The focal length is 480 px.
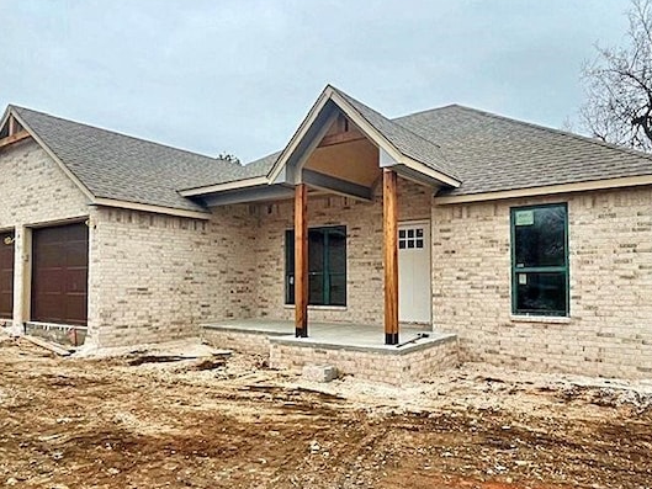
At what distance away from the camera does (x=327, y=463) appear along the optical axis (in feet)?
12.9

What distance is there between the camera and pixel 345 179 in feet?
32.8

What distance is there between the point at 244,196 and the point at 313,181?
2555 mm

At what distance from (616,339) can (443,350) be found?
261 cm

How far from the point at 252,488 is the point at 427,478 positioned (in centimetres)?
132

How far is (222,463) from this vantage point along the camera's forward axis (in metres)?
3.94

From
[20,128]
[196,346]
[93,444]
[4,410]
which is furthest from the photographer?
[20,128]

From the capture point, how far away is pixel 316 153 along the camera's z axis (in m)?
8.85

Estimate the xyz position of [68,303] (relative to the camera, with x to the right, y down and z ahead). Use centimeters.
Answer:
(-577, 133, 1092)

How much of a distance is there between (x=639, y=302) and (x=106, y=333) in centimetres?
952

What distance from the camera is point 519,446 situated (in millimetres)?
4303

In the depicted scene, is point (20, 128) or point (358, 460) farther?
point (20, 128)

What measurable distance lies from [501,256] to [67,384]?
7114 millimetres

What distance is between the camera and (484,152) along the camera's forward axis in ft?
31.9

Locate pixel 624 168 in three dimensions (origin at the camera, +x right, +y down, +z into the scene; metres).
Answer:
(4.56, -1.16, 7.39)

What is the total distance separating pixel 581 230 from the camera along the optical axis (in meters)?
7.68

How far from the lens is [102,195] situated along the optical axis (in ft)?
31.8

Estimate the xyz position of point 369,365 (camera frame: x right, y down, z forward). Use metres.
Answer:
(0.64, 1.79, 7.10)

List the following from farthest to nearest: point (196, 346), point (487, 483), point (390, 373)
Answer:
1. point (196, 346)
2. point (390, 373)
3. point (487, 483)

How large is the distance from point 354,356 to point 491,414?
2396 millimetres

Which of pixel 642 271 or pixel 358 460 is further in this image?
pixel 642 271

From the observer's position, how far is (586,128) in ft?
82.6

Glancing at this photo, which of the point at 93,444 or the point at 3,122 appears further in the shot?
the point at 3,122
